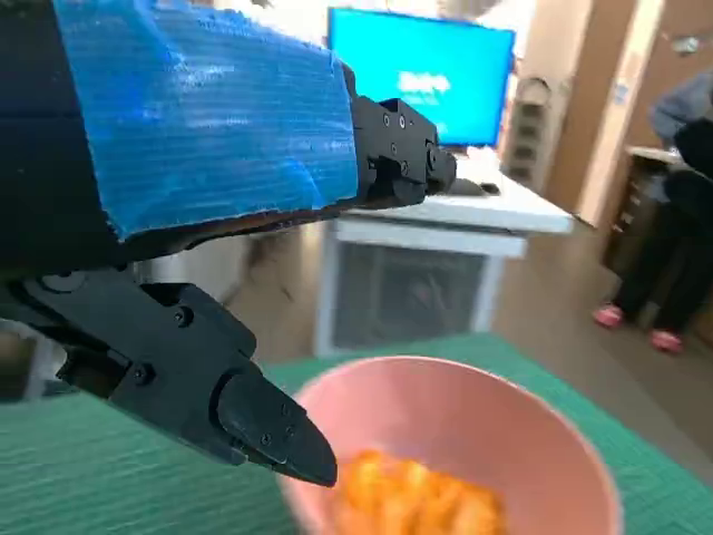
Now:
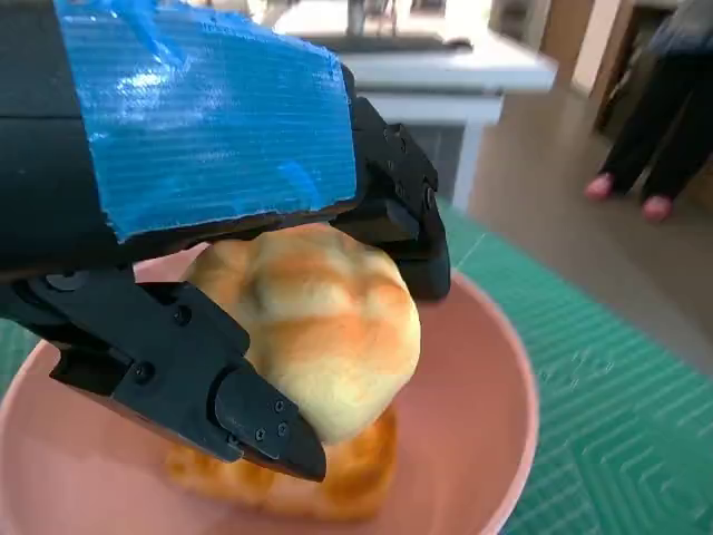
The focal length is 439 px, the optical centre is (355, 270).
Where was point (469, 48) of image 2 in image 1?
[496, 194]
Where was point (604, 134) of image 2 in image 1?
[610, 269]
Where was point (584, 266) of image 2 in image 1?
[597, 394]
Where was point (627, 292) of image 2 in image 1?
[642, 424]
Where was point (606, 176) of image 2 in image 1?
[613, 308]
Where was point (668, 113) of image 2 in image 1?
[668, 255]
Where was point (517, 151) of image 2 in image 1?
[527, 276]
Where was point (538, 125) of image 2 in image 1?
[546, 253]
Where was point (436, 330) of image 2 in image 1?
[520, 439]
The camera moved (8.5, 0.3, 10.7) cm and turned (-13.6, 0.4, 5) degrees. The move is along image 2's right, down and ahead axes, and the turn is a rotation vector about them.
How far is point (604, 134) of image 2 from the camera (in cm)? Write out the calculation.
Match in image 1: (610, 269)
Lens distortion: small
Without the rotation = (610, 269) rotated by (13.6, -0.4, -5) degrees = (609, 140)
Disparity in y = 140 - 134 = 6 px, too small to triangulate
Depth by eye ≈ 297.8 cm
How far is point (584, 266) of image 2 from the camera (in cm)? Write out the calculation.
Match in image 1: (597, 394)
Lens distortion: small
Without the rotation = (597, 394) rotated by (13.6, -0.4, -5) degrees = (591, 266)
Disparity in x = 591 - 584 = 7 px, too small to triangulate
Depth by eye ≈ 175.6 cm
